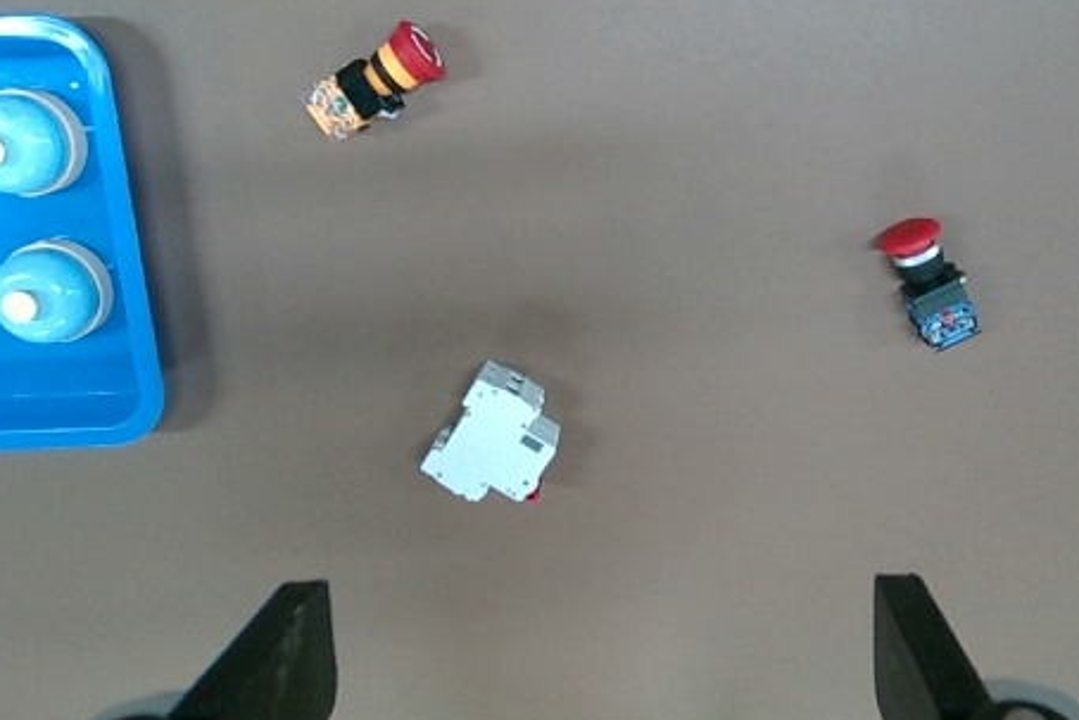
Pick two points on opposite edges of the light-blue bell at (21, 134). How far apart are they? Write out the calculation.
Real span ≈ 6.0 cm
Edges: (21, 91), (21, 196)
Span in pixels = 196 − 91 = 105 px
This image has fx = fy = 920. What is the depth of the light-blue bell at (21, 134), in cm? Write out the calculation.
Distance from the camera = focal length × real span / span in pixels = 920 × 6.0 / 105 = 52.6 cm
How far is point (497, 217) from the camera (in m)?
0.576
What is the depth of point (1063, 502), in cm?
62.8
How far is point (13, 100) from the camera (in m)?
0.523
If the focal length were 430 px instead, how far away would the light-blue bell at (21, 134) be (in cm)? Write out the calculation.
Distance from the camera = focal length × real span / span in pixels = 430 × 6.0 / 105 = 24.6 cm
